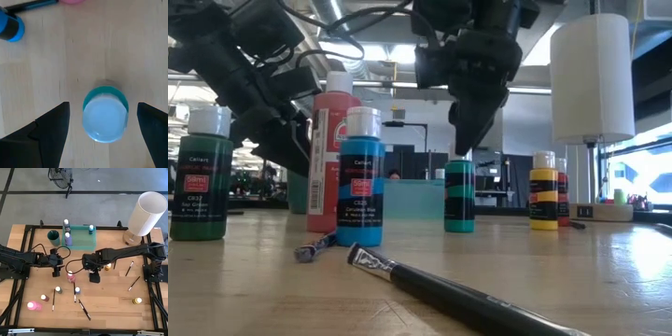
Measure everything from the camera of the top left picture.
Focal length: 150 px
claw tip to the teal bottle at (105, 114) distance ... 0.02 m.
